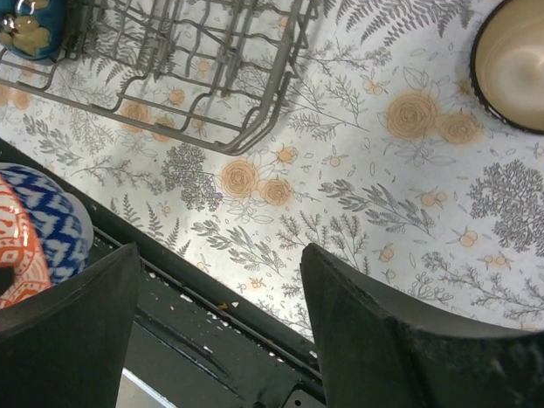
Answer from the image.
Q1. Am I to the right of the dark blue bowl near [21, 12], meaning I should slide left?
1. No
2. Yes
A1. 2. Yes

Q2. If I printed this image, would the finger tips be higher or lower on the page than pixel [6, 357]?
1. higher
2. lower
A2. 1. higher

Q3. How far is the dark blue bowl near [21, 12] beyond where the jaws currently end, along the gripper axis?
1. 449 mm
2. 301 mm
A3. 2. 301 mm

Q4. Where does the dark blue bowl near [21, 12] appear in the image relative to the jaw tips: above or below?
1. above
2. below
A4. 1. above

